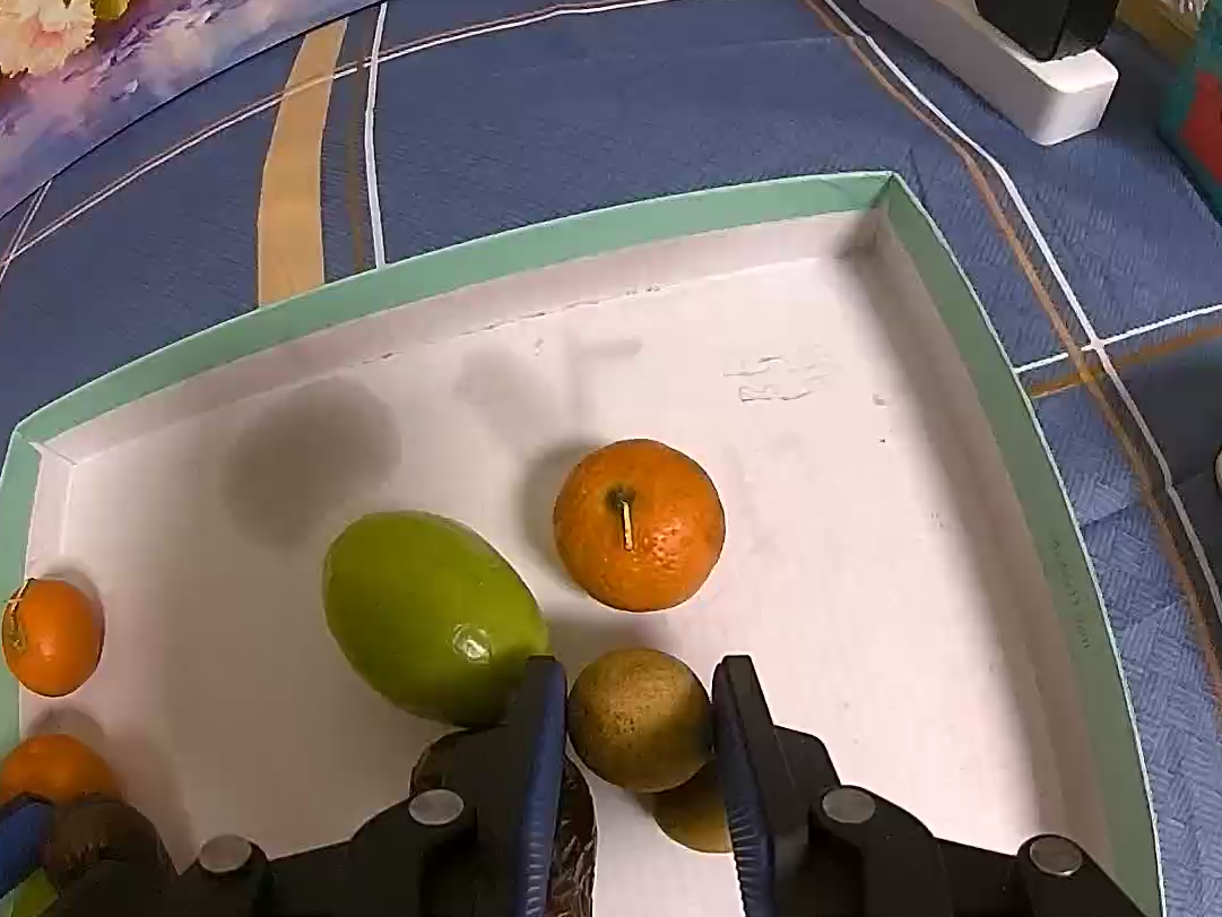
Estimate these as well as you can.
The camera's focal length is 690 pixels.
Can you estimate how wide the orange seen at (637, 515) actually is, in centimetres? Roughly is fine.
approx. 3 cm

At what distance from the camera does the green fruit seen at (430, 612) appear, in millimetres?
approx. 124 mm

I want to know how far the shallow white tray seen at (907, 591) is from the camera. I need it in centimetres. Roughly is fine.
approx. 15 cm

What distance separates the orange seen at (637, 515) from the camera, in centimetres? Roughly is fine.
approx. 13 cm

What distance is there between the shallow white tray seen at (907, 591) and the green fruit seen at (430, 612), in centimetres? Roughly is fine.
approx. 10 cm

